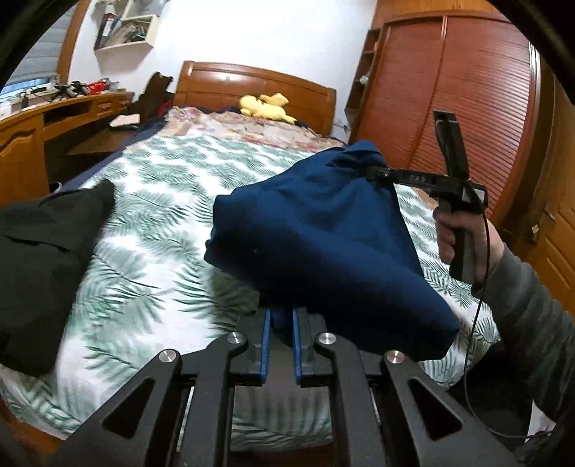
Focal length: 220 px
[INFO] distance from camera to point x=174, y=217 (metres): 0.3
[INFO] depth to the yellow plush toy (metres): 1.4
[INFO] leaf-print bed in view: true
